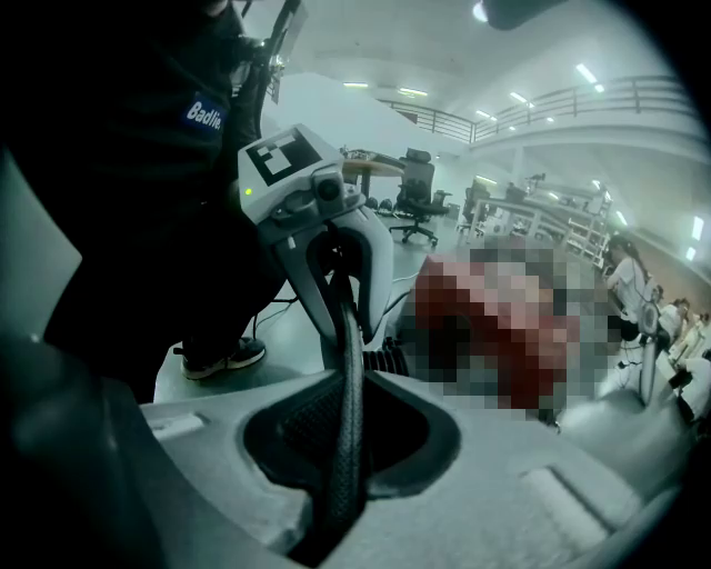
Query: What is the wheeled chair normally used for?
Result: It is normally used for sitting at a desk or table while working.
Query: What's the distance from my viewpoint to pixel [374, 255] in millimetres?
Result: around 139 mm
Query: Report the depth value at pixel [349, 216]. In millimetres, please.
Result: around 148 mm
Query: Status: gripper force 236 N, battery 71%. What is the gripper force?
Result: The gripper force is 236 N.
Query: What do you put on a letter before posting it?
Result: A postage stamp.
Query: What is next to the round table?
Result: A black office chair.
Query: Camera distance of the office chair seen at [419, 183] in millimetres?
Result: around 1972 mm
Query: I'd like the distance from the camera to pixel [387, 260]. In millimetres, please.
Result: around 140 mm
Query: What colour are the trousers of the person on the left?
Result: The trousers are black.
